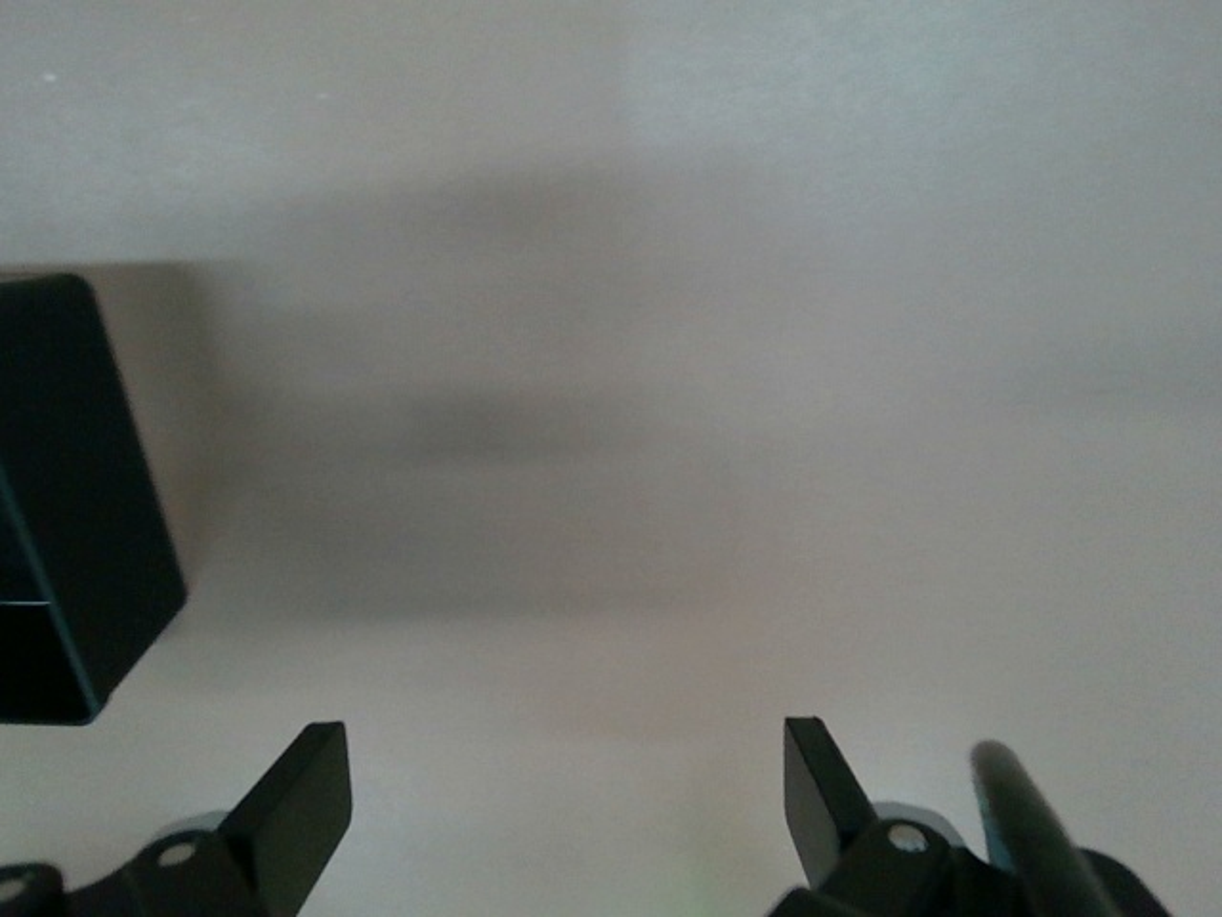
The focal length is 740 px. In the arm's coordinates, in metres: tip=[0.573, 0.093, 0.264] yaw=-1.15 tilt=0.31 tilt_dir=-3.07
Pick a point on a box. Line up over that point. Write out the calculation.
Box: at (67, 497)
Where the gripper would land: (641, 382)
Gap right in the picture ≈ -0.295 m
Gap up in the picture ≈ -0.045 m
Picture right, in the arm's axes = (cos(yaw), sin(yaw)) = (cos(-1.15), sin(-1.15)) = (0.408, -0.913)
Picture up, in the arm's axes = (-sin(yaw), cos(yaw)) = (0.913, 0.408)
Move = gap right * picture right + gap up * picture up = -0.295 * (0.408, -0.913) + (-0.045) * (0.913, 0.408) = (-0.161, 0.251) m
Target = tip + move = (0.573, 0.093) + (-0.161, 0.251) = (0.412, 0.344) m
Length of the move = sqrt((-0.161)^2 + 0.251^2) = 0.298 m
Already lined up (within 0.02 m)? 0.298 >= 0.02, so no
